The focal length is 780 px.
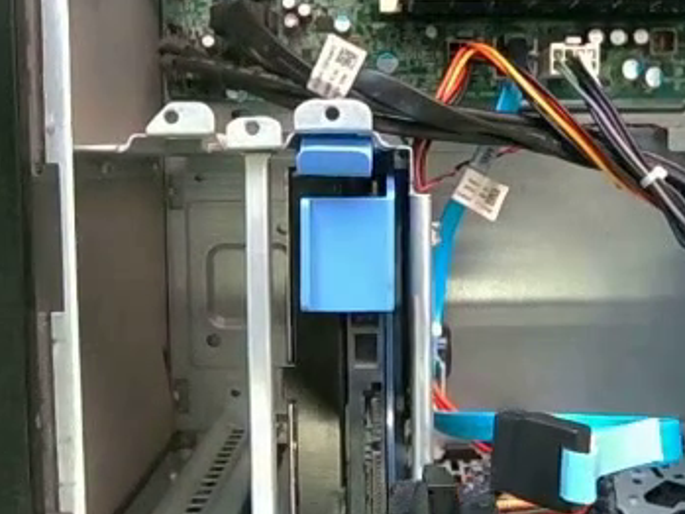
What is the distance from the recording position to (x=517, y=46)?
276mm

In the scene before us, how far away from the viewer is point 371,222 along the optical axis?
0.176 meters

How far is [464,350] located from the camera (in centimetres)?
33.7

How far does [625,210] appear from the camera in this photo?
32.6 centimetres

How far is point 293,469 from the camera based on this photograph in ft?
0.619

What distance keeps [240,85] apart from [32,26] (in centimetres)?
10.3

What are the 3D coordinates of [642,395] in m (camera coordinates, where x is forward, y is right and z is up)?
(0.336, 0.132, -0.061)

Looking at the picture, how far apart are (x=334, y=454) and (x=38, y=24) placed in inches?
4.59

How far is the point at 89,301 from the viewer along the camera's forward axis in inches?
9.44

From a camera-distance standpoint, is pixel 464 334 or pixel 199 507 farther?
pixel 464 334

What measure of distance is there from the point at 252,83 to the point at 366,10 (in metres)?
0.074

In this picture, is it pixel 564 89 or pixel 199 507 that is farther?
pixel 564 89

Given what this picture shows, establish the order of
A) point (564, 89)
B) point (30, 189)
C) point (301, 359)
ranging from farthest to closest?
point (564, 89) > point (301, 359) > point (30, 189)

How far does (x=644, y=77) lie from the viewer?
0.302 m

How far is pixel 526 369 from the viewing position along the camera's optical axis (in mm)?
337

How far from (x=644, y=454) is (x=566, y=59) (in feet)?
0.587

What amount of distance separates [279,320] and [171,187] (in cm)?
16.1

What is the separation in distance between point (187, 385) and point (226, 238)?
65 mm

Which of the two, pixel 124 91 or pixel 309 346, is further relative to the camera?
pixel 124 91

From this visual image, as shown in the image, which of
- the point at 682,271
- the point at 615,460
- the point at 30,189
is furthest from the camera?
the point at 682,271

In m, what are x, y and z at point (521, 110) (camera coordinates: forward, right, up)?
(0.269, 0.063, 0.052)

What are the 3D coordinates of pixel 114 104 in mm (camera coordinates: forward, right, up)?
(251, -72, 49)

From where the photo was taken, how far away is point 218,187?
0.330m
